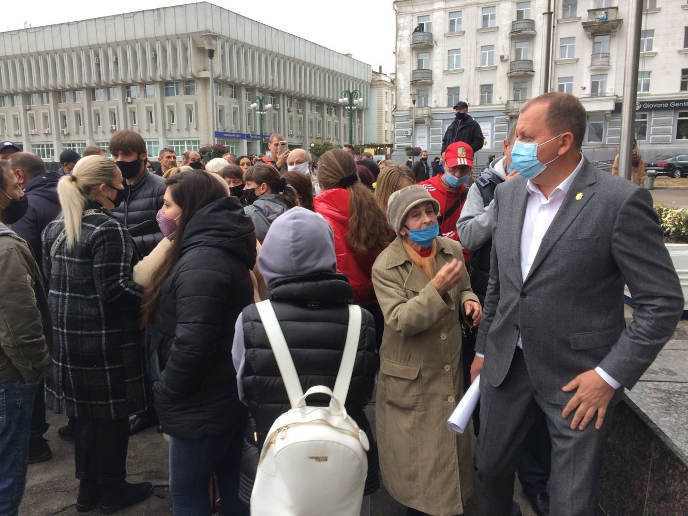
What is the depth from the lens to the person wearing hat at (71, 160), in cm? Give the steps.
Edges: (68, 148), (68, 173)
True size across the view ≈ 31.4 cm
Apparent size = 173 - 148 = 25 px
Focal length ≈ 520 px
Distance = focal length · true size / apparent size = 520 · 31.4 / 25 = 653.1 cm
